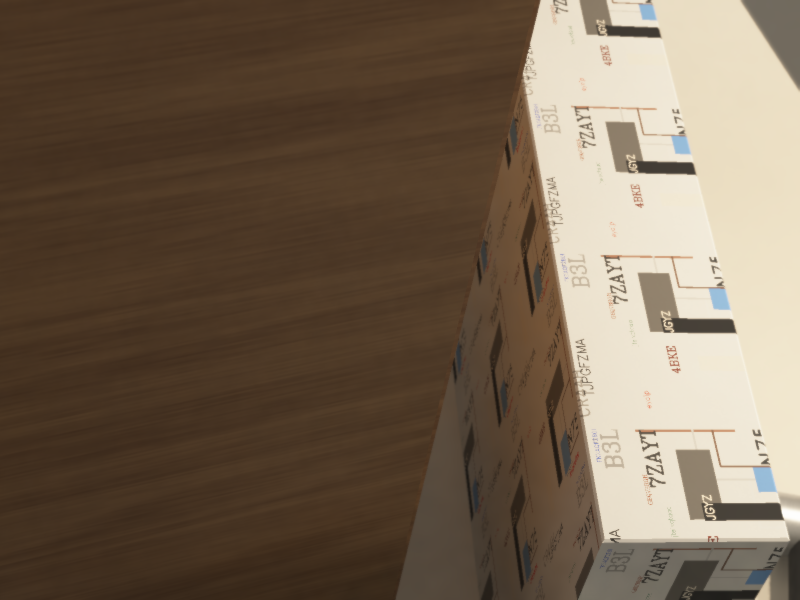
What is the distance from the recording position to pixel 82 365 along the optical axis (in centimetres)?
39.2

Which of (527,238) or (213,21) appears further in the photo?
(527,238)

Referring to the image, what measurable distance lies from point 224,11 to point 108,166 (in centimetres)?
4.5

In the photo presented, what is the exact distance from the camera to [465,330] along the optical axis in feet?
2.389

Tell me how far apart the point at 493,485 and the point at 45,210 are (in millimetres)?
348

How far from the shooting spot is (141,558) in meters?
0.474

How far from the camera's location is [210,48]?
0.325 meters

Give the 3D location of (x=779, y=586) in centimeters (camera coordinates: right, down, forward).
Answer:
(16.4, 12.4, 71.0)

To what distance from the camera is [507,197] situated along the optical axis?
64.1 centimetres

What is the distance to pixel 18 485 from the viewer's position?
42.3 centimetres

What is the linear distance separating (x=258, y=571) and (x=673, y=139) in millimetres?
228

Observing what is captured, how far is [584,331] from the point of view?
54.5 cm

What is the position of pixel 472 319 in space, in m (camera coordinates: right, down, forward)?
(0.031, 0.008, 0.712)

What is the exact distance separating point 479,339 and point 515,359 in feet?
0.241

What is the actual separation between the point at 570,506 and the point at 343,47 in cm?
24.0

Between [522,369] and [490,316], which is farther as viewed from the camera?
[490,316]

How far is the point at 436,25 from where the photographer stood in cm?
34.2

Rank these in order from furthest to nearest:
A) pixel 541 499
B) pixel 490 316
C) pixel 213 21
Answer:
pixel 490 316
pixel 541 499
pixel 213 21

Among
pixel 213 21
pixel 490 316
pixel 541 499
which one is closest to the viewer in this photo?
pixel 213 21

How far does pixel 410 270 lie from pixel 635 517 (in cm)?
13.9

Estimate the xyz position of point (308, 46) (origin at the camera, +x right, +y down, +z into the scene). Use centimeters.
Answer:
(-1.9, -5.2, 33.4)

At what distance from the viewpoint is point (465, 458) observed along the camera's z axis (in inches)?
28.51

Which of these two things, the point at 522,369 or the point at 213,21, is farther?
the point at 522,369
